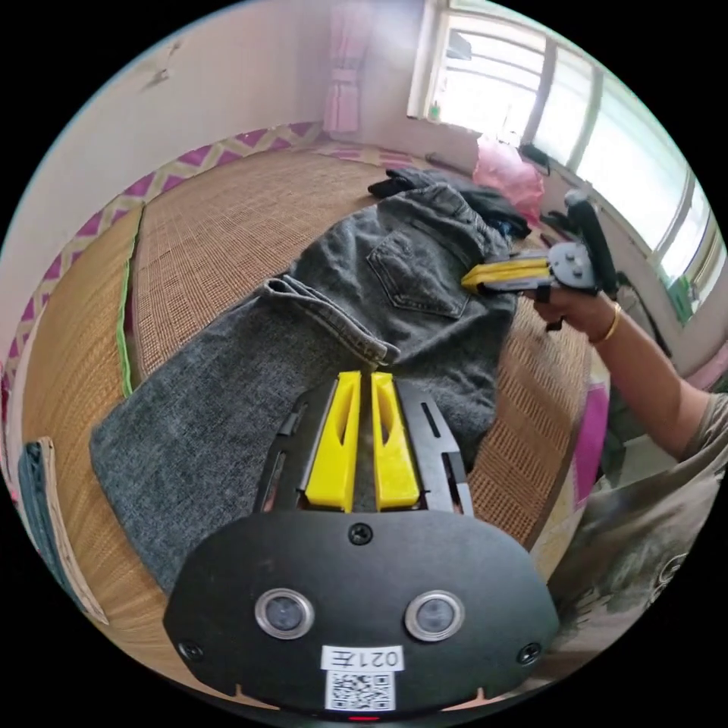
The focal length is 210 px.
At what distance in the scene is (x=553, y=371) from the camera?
0.433m

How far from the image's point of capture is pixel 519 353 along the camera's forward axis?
1.447 feet

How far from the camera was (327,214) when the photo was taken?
67.1cm

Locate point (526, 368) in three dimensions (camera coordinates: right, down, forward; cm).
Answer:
(37.7, -0.6, 42.4)

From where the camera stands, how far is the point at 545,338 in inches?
19.03

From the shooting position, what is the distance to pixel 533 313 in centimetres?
52.6

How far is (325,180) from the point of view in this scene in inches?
34.87

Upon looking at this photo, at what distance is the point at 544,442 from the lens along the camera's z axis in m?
0.352

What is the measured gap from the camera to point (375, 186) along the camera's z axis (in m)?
0.774

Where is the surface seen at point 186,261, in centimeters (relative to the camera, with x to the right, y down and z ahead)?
(-60.1, -36.7, 51.1)

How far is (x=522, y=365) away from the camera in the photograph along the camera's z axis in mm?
425

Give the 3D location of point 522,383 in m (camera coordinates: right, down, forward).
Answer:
(0.347, 0.028, 0.405)
